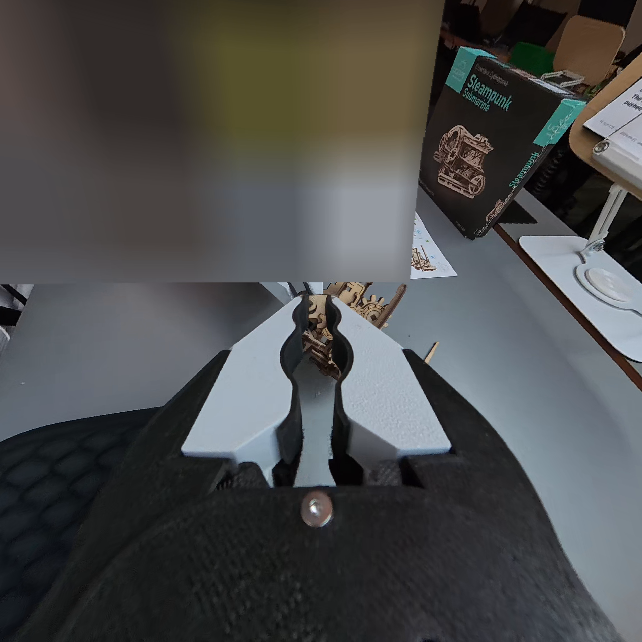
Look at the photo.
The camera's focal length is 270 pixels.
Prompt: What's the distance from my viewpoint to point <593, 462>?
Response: ~23.4 cm

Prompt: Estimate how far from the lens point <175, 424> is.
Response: ~7.0 cm

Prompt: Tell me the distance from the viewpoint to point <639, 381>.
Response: ~29.9 cm

